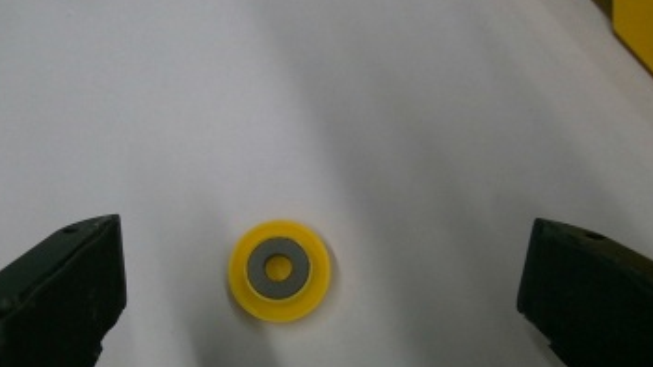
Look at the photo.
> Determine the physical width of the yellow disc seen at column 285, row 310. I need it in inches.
1.2 in
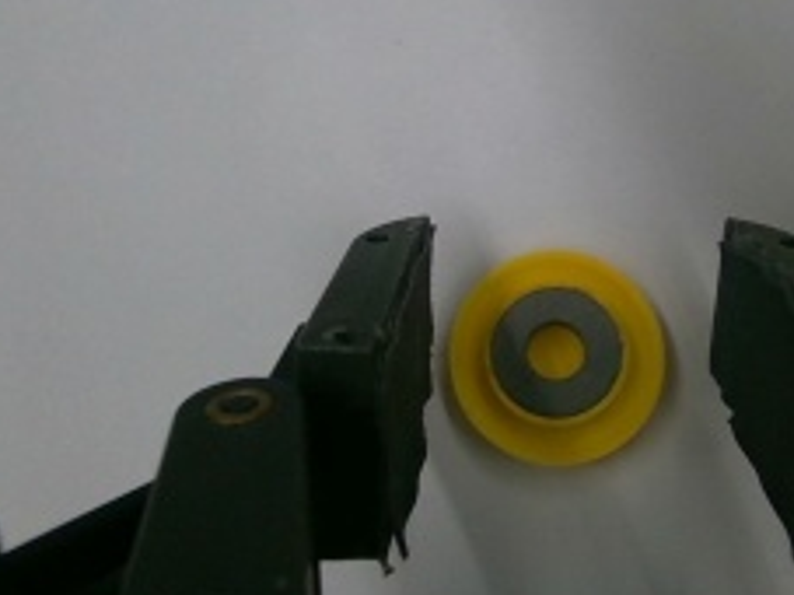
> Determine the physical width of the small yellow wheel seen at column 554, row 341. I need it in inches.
1.2 in
